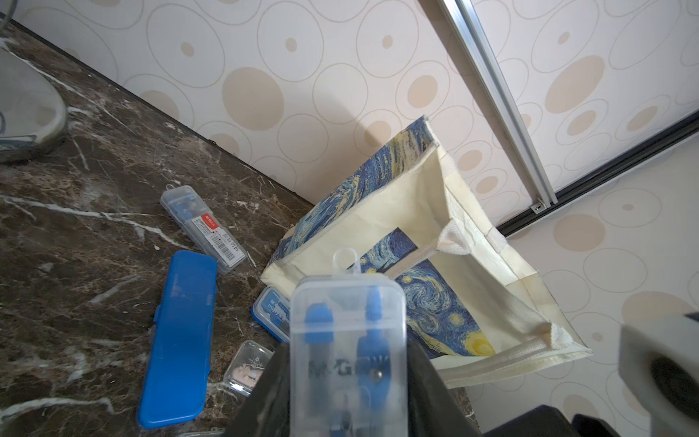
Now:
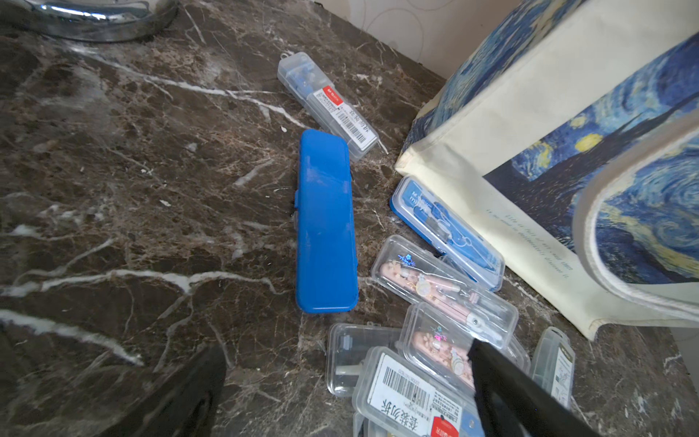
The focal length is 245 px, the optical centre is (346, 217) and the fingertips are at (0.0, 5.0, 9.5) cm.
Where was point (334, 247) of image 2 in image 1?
[186, 357]
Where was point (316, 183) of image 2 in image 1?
[180, 298]
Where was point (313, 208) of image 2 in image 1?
[172, 322]
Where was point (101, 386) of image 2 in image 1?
out of view
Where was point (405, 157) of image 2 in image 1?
[269, 270]
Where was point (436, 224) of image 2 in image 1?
[288, 327]
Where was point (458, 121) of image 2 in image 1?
[301, 252]
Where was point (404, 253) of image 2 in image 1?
[254, 356]
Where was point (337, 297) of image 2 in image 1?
[182, 407]
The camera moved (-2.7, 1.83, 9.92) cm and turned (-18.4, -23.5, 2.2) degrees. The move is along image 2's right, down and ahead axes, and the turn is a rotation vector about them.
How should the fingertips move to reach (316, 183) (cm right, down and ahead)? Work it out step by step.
In image 1: (180, 298)
Lens distortion: small, but non-square pixels can throw off triangulation
Depth ≈ 22.1 cm
Right of the camera ≈ -2.7 cm
Down from the camera ≈ -2.9 cm
From the fingertips = (right, down, depth) - fingertips = (-2.7, -2.9, 22.1) - (0.0, 5.0, 9.5) = (-2.7, -7.9, 12.6) cm
Is that point where the fingertips would close? no
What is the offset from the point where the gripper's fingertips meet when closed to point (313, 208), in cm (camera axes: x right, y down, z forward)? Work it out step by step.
In image 1: (172, 322)
Lens distortion: small, but non-square pixels can throw off triangulation
Depth ≈ 21.2 cm
Right of the camera = (x - centre x) × depth / focal length = (313 - 346) × 21.2 / 245 = -2.9 cm
Down from the camera = (y - centre y) × depth / focal length = (208 - 217) × 21.2 / 245 = -0.8 cm
From the fingertips = (right, down, depth) - fingertips = (-2.9, -0.8, 21.2) - (0.0, 5.0, 9.5) = (-2.9, -5.8, 11.7) cm
Is that point where the fingertips would close? no
